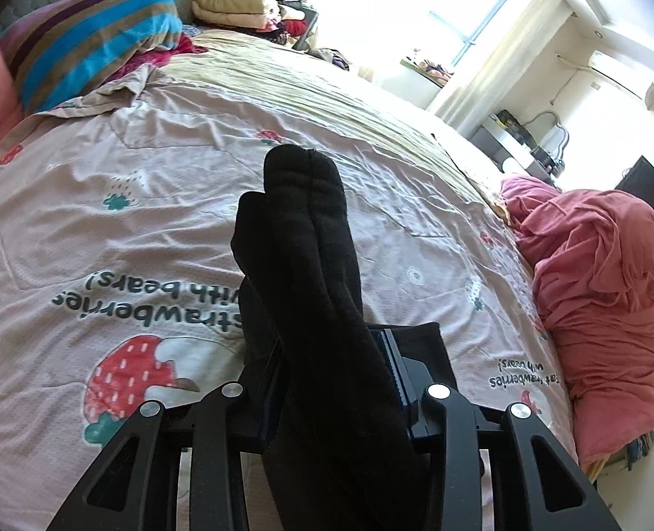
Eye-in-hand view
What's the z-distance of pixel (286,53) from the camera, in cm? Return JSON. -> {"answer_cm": 105.5}
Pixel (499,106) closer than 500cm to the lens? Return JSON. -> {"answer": true}
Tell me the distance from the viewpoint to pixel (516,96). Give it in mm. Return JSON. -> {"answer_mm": 2114}
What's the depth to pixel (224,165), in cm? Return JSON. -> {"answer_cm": 38.0}
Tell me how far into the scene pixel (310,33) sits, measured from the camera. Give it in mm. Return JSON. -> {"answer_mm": 1754}
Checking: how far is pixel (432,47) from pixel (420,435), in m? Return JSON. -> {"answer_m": 3.212}
